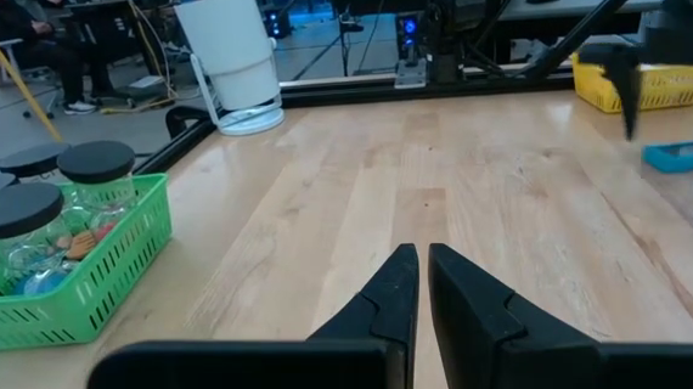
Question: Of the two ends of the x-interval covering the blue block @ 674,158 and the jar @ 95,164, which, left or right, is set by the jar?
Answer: left

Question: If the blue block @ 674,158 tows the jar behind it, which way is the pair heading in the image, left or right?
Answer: right

